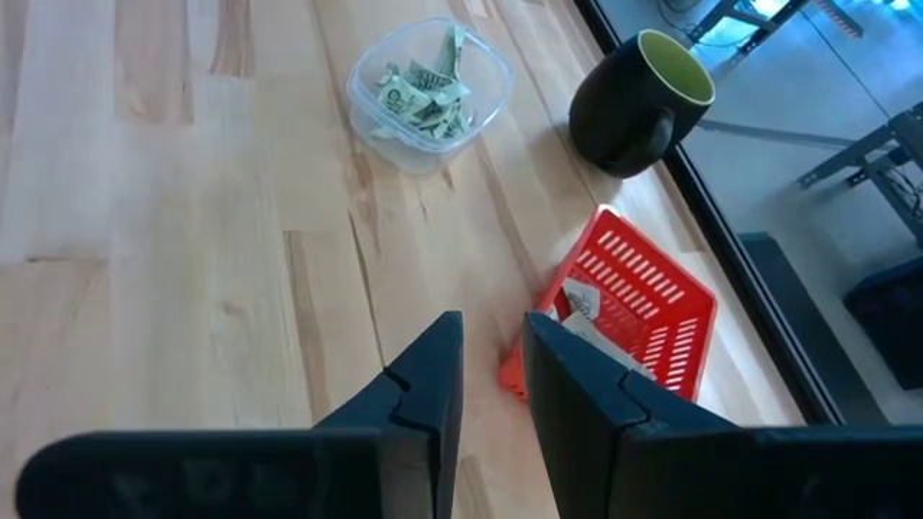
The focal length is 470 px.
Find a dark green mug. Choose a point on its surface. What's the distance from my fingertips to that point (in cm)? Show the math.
Where the fingertips would meet: pixel (504, 336), depth ~ 10.9 cm
Dark green mug: pixel (642, 101), depth ~ 38.0 cm
Ahead = object depth - fingertip depth = 38.0 - 10.9 = 27.1 cm
Right of the fingertips ~ 13.8 cm
Down from the fingertips ~ -14.4 cm
Straight-line distance = sqrt(ahead**2 + right**2 + down**2) = sqrt(27.1**2 + 13.8**2 + (-14.4)**2) = 33.6 cm
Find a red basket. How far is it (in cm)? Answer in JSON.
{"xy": [658, 307], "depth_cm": 36.4}
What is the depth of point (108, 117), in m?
0.278
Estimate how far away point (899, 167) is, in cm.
244.8
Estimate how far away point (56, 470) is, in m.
0.035
